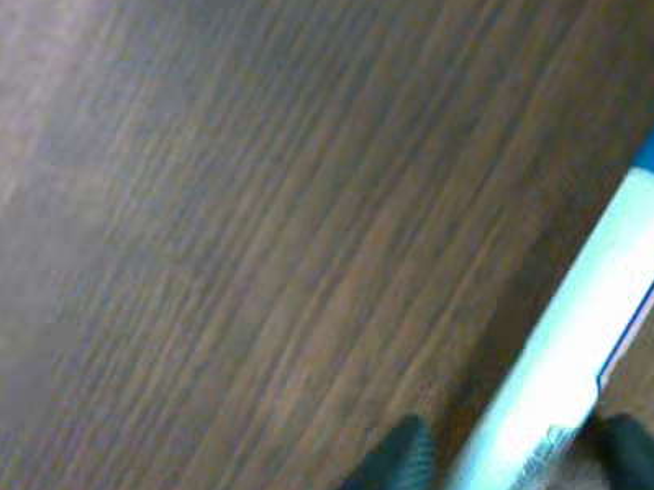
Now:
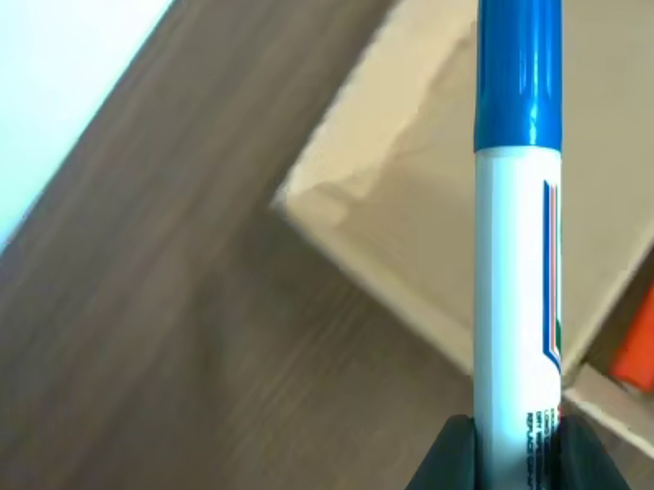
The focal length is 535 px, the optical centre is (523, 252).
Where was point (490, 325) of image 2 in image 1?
moved
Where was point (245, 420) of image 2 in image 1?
[249, 470]
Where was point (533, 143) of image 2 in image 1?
moved
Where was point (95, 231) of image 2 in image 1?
out of view
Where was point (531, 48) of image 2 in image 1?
moved
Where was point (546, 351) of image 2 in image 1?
moved
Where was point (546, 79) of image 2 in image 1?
moved
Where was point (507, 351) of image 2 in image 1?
moved
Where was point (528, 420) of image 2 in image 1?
moved
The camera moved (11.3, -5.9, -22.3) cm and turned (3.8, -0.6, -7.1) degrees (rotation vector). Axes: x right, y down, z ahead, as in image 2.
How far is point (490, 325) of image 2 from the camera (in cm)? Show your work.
In image 1: it moved, so can't triangulate
Estimated depth ≈ 8.3 cm
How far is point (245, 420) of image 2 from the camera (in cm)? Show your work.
In image 1: (249, 470)
Lens distortion: small
Without the rotation = (249, 470) rotated by (-3.8, 0.6, 7.1) degrees = (221, 475)
Parallax in y = 475 - 420 = 55 px
Pixels from centre = 475 - 252 = 223 px
Depth = (focal length × move down - pixels from centre × move ahead) / parallax = (535 × (-5.9) - 223 × (-22.3)) / 55 = (-3156.5 - (-4972.9)) / 55 = 1816.4 / 55 = 33.0 cm
